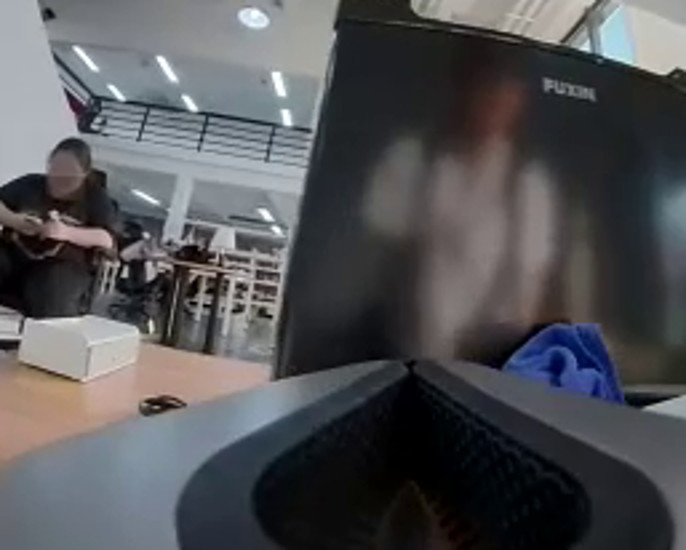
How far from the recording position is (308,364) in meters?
0.278

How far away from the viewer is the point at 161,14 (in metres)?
4.754

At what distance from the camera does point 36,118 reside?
12.400ft

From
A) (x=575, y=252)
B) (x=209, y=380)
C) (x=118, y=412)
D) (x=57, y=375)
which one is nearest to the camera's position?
(x=575, y=252)

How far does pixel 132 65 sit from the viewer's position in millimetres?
5167

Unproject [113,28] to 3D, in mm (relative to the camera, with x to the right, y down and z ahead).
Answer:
(-3422, -3264, 4754)

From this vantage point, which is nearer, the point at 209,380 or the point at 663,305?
the point at 663,305

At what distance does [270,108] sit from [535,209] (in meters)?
5.799

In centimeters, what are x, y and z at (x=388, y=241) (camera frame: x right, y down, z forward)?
(3.1, -2.3, 28.1)

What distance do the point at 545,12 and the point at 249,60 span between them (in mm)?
4154

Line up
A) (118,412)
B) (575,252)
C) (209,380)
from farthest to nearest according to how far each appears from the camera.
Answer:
(209,380), (118,412), (575,252)

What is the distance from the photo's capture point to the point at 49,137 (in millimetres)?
4148

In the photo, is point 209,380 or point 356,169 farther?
point 209,380

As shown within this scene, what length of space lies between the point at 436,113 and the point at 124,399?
2.235ft

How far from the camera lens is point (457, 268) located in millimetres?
280

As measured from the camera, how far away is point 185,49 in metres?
4.864

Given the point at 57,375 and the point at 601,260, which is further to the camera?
the point at 57,375

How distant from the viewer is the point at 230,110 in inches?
216.80

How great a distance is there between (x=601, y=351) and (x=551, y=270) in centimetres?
7.1

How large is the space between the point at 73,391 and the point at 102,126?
21.236 feet

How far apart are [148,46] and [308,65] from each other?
2.312 metres

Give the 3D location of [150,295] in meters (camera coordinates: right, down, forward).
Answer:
(-2.155, 0.285, 4.543)

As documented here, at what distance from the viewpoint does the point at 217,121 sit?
5.502m
